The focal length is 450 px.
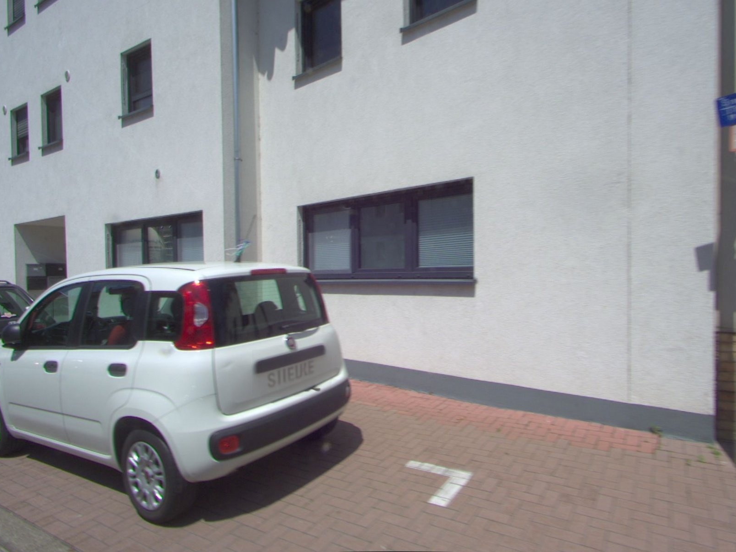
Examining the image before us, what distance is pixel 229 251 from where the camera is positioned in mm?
6940

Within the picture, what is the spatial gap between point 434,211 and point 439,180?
0.45 m

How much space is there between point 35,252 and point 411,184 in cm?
1070

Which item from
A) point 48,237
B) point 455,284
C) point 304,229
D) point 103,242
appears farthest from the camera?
point 48,237

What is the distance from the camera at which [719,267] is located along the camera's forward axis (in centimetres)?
339

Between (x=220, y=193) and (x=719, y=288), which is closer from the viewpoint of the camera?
(x=719, y=288)

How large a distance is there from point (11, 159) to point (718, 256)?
46.0ft

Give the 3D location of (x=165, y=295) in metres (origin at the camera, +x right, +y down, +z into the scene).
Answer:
(-1.26, 0.12, 2.91)

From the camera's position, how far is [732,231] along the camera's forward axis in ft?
11.1

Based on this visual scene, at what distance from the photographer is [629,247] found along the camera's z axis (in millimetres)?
3770

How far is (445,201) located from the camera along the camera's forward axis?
534 cm

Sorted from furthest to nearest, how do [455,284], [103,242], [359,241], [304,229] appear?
1. [103,242]
2. [304,229]
3. [359,241]
4. [455,284]

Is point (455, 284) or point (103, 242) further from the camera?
point (103, 242)

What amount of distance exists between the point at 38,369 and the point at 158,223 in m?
5.15

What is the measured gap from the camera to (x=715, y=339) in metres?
3.40

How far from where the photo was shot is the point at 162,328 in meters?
3.32

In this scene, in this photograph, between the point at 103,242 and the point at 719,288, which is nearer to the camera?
the point at 719,288

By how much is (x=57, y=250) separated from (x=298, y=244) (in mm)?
8555

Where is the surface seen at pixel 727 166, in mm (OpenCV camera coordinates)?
(2835, -832, 3427)

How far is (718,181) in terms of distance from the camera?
3410 mm

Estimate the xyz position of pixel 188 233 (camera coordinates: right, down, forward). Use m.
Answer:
(-2.98, -0.68, 7.72)

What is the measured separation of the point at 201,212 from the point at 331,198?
7.88 ft

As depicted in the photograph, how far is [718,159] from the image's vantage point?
3403mm
